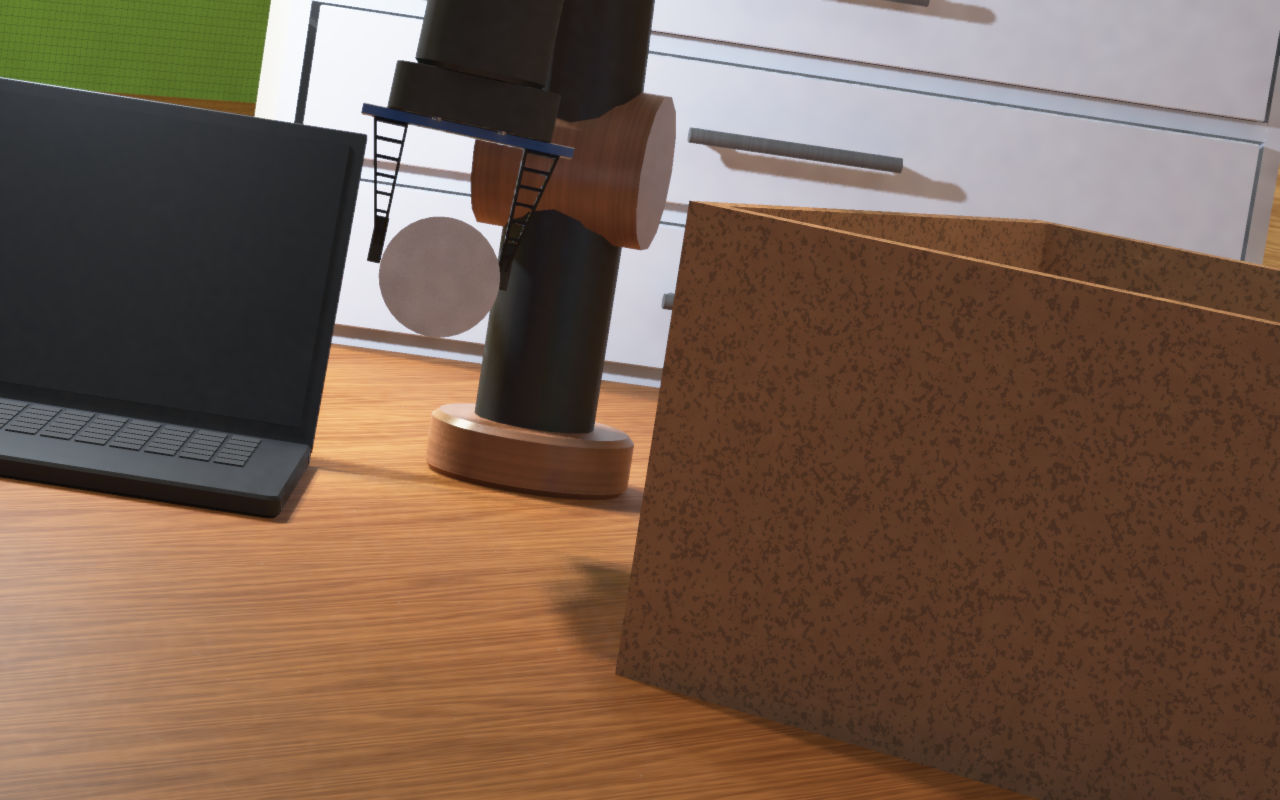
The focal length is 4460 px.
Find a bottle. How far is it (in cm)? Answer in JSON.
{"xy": [439, 276], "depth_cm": 220.4}
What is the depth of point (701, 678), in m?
2.01
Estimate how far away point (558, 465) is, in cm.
255.9
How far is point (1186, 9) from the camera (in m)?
3.19
